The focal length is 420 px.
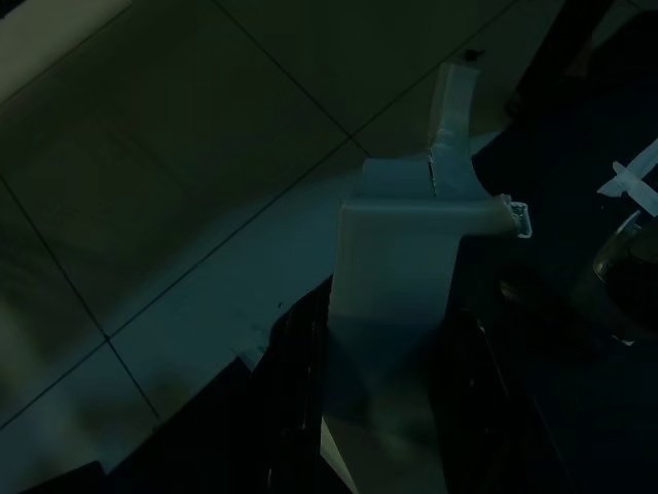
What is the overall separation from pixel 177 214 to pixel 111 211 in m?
0.130

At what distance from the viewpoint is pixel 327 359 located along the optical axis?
0.088m

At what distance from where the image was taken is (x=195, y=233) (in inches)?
32.58

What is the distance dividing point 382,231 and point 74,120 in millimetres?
1019

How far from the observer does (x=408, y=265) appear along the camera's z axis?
0.262 feet

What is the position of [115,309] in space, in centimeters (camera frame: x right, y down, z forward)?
(-42.3, 12.5, 80.5)

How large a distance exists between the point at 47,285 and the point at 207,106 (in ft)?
1.577

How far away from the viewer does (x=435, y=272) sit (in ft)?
0.262

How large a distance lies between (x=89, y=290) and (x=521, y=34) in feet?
3.302

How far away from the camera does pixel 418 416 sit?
0.305 feet

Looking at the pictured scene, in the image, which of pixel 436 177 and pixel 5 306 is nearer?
pixel 436 177

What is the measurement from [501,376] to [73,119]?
1.045 meters

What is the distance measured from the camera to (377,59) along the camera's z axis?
34.95 inches

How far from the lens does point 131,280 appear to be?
2.671 ft

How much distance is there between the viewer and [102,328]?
2.622 ft

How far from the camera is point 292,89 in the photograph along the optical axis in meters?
0.878

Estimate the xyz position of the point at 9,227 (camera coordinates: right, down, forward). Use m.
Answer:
(-0.656, -0.034, 0.839)

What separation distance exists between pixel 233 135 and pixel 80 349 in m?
0.512

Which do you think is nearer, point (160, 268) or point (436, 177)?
point (436, 177)

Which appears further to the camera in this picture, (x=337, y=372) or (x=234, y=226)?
(x=234, y=226)

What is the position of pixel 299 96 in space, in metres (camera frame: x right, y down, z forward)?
(-0.072, -0.309, 0.872)
